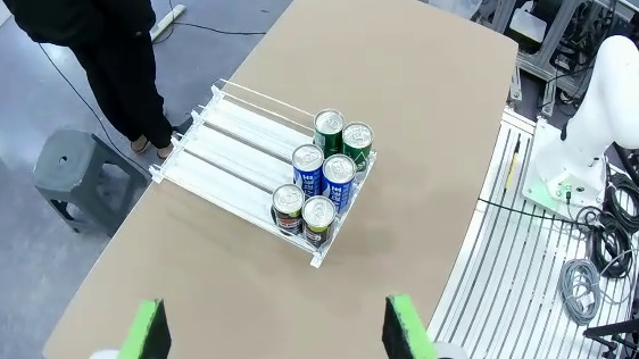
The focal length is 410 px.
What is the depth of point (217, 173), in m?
0.803
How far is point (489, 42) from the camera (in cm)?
91.8
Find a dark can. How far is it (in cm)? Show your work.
Pixel: (289, 198)
Edge pixels: (273, 207), (301, 209)
Apparent size = sqrt((301 - 273)**2 + (209 - 207)**2) = 28 px
True size ~ 4.4 cm
Distance from the camera = focal length * true size / apparent size = 410 * 4.4 / 28 = 64.4 cm
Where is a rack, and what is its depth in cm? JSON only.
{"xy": [231, 160], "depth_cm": 81.3}
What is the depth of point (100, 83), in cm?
144.5
